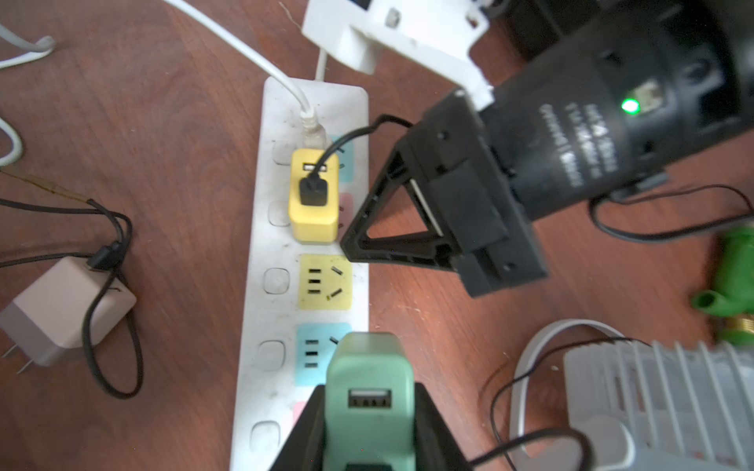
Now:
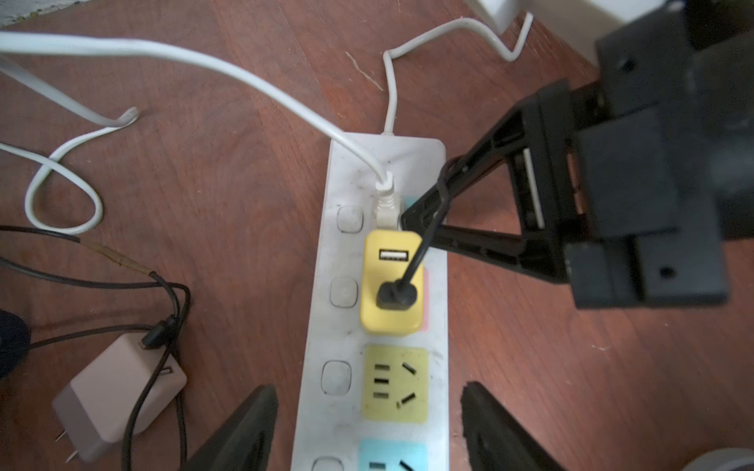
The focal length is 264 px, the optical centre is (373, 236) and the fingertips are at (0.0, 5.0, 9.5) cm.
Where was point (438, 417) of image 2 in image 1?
[360, 304]
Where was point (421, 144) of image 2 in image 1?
[347, 91]
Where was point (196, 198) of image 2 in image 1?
[131, 136]
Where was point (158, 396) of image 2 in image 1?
[110, 307]
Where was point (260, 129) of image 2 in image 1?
[194, 71]
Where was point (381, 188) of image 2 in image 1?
[305, 117]
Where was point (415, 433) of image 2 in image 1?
[342, 316]
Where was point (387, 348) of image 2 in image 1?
[319, 256]
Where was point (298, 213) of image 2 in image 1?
[237, 153]
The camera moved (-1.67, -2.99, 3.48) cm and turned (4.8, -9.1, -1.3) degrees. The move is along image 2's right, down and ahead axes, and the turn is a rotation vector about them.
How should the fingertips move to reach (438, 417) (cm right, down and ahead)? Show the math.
Match in image 1: (360, 304)
Lens distortion: small
Without the rotation = (360, 304) rotated by (-4.8, 9.1, 1.3) degrees = (400, 329)
Parallax in y = 329 - 417 = -88 px
Pixels from centre = 329 - 236 = 93 px
Depth = (focal length * move down - pixels from centre * move ahead) / parallax = (264 * (-2.99) - 93 * 3.48) / (-88) = (-789.36 - 323.64) / (-88) = -1113 / (-88) = 12.6 cm
Right of the camera ≈ 3.1 cm
Down from the camera ≈ 8.1 cm
From the fingertips = (right, down, depth) - fingertips = (3.1, 8.1, 12.6) - (0.0, 5.0, 9.5) = (3.1, 3.1, 3.1) cm
Between the fingers? no
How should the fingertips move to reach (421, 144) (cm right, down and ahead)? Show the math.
Match in image 1: (347, 91)
Lens distortion: small
Without the rotation = (347, 91) rotated by (-4.8, 9.1, 1.3) degrees = (392, 119)
Parallax in x = 392 - 421 = -29 px
Pixels from centre = 392 - 373 = 19 px
Depth = (focal length * move right - pixels from centre * move ahead) / parallax = (264 * (-1.67) - 19 * 3.48) / (-29) = (-440.88 - 66.12) / (-29) = -507 / (-29) = 17.5 cm
Right of the camera ≈ 3.2 cm
Down from the camera ≈ -5.7 cm
From the fingertips = (right, down, depth) - fingertips = (3.2, -5.7, 17.5) - (0.0, 5.0, 9.5) = (3.2, -10.7, 8.0) cm
Between the fingers? no
